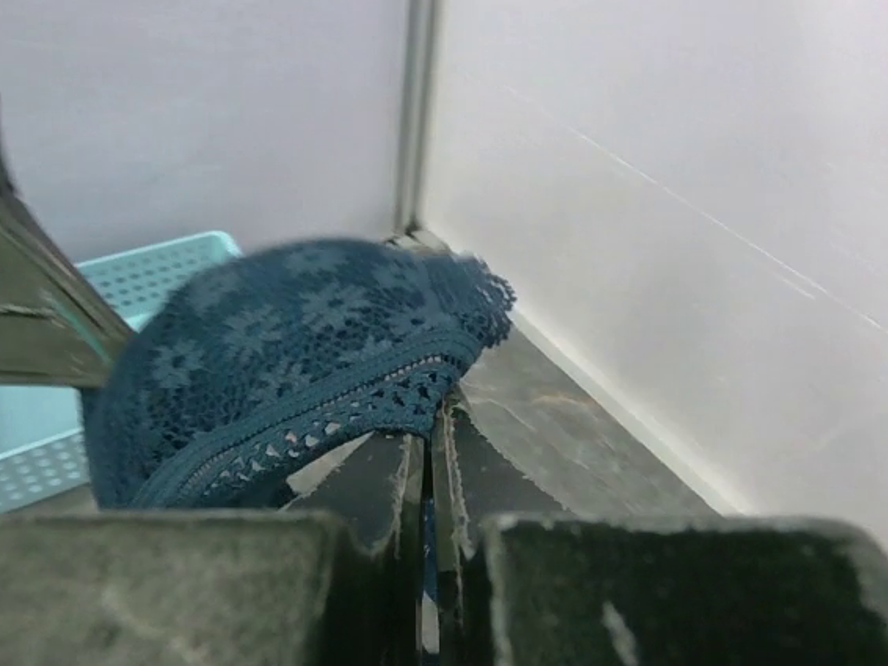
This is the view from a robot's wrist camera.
Prompt: Distance of the fabric at column 305, row 351 from the lens (centimeters)?
Response: 12.0 cm.

Prompt: how long is the fabric at column 305, row 351
Measure in centimeters.
Response: 9.0 cm.

